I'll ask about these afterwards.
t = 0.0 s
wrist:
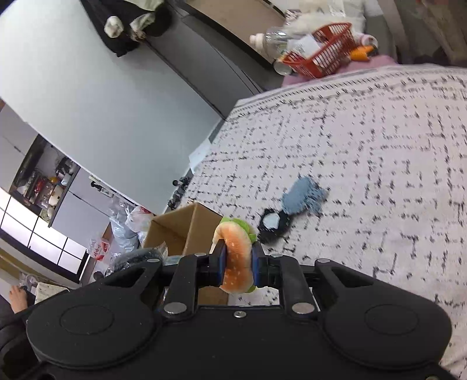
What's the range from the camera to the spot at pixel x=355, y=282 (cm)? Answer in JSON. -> {"estimate_cm": 7}
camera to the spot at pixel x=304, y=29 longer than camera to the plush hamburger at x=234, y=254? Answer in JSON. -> {"estimate": true}
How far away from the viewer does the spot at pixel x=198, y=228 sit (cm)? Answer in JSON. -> {"estimate_cm": 30}
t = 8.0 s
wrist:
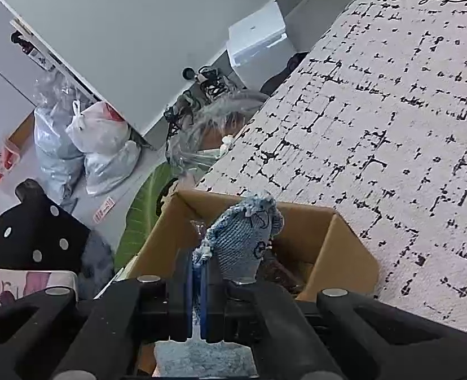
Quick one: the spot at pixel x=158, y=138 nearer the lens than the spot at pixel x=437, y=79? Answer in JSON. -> {"estimate": false}
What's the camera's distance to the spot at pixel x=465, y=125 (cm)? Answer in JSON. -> {"estimate_cm": 31}
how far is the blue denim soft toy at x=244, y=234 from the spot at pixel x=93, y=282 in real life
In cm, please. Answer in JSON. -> {"estimate_cm": 114}
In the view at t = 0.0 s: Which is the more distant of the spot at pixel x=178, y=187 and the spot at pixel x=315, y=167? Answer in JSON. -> {"estimate": "spot at pixel x=178, y=187"}
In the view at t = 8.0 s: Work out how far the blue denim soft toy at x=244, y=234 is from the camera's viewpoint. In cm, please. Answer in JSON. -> {"estimate_cm": 16}
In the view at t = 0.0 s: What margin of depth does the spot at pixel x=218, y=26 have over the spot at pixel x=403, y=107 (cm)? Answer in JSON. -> {"estimate_cm": 30}
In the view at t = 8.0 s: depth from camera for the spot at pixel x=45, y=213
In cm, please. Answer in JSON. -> {"estimate_cm": 120}
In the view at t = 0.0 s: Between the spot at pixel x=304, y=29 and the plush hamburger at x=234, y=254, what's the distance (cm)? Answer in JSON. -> {"estimate_cm": 69}
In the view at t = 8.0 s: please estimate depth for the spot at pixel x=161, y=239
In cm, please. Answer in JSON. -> {"estimate_cm": 33}
